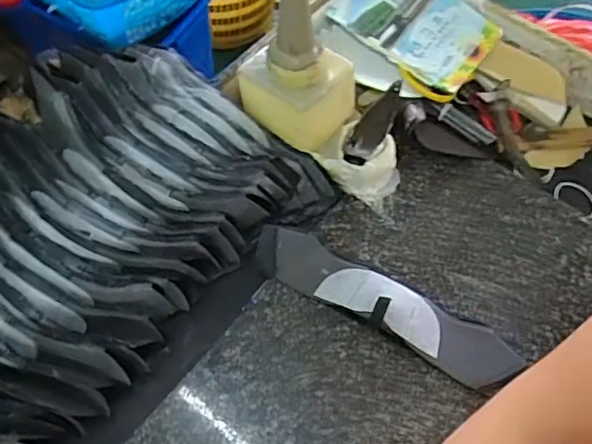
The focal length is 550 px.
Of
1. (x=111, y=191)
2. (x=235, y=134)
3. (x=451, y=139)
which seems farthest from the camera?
(x=451, y=139)

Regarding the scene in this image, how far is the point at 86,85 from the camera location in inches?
23.15

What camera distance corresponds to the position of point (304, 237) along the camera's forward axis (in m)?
0.671

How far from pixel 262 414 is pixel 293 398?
3.8 cm

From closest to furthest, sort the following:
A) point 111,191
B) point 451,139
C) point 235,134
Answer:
1. point 111,191
2. point 235,134
3. point 451,139

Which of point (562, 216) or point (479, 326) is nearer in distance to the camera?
point (479, 326)

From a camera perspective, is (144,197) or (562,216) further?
(562,216)

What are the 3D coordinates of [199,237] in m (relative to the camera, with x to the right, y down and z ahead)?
(-0.110, 0.018, 0.634)

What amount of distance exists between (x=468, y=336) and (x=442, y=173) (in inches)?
8.67

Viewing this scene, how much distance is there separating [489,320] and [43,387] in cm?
48.1

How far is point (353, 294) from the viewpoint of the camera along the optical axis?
0.609 metres

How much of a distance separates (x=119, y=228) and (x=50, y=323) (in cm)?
11.6

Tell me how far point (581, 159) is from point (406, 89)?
0.251 metres

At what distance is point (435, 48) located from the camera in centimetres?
75.0

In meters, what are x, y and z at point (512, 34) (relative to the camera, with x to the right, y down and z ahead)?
(0.293, -0.254, 0.753)

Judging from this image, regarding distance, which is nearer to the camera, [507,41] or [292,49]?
[292,49]

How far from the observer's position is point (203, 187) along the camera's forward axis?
62.2cm

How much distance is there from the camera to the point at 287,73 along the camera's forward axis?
0.645 metres

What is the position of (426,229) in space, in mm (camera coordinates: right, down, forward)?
(162, 10, 688)

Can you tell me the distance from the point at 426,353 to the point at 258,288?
204 mm

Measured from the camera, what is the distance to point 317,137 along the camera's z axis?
2.256 feet

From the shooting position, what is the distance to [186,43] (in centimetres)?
139.2

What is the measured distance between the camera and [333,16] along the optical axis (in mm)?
759
